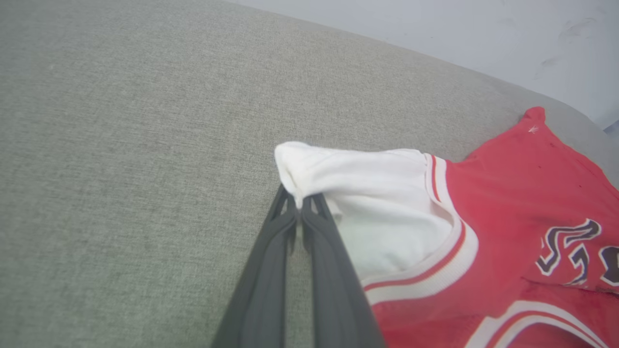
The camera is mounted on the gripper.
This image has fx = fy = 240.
What depth does the camera see the spot near (120,145) at? Use a full sentence.
The z-distance from the camera to the spot near (120,145) is 6.1 inches.
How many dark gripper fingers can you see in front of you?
Two fingers
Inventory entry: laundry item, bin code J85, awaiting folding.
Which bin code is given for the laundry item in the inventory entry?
The laundry item's bin code is J85.
Is the distance from the camera to the spot at (324,219) smaller than the distance from the camera to the spot at (65,36)?
yep
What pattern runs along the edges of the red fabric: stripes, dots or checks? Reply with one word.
Stripes
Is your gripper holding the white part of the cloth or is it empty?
Your question's answer is that my gripper is pinching the white part of the cloth.
